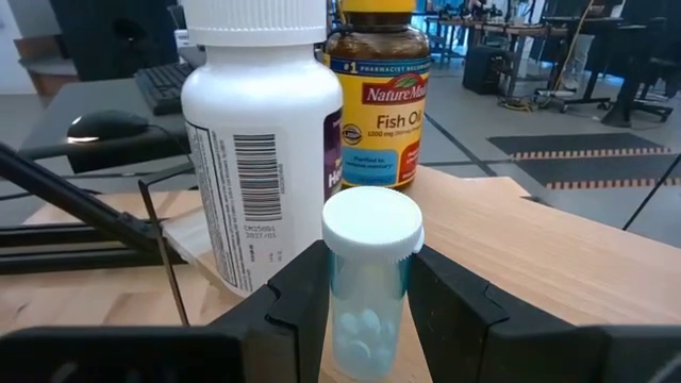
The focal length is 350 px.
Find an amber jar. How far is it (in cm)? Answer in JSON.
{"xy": [377, 48], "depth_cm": 20.7}
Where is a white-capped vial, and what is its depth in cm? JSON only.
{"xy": [372, 228], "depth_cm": 8.9}
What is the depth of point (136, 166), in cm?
64.0
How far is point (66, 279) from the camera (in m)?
0.38
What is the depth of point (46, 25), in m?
4.31
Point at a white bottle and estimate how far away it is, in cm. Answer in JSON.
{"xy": [263, 95], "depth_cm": 11.8}
